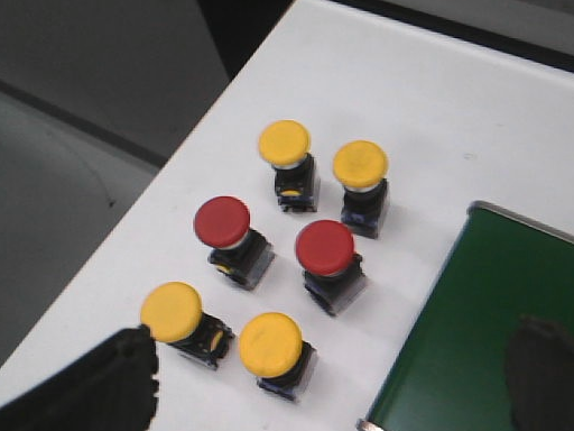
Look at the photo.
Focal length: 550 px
Q1. How much distance lies between the yellow button at column 270, row 340 and the red button at column 325, row 241, point to point, in inches?
A1. 2.7 in

Q2. Edge to edge, how wide is the yellow button at column 270, row 340, in inches?
A2. 1.4 in

Q3. The red button at column 325, row 241 width, in inches?
A3. 1.4 in

Q4. depth from camera for the red button at column 325, row 241
(Unit: inches)
A4. 13.5 in

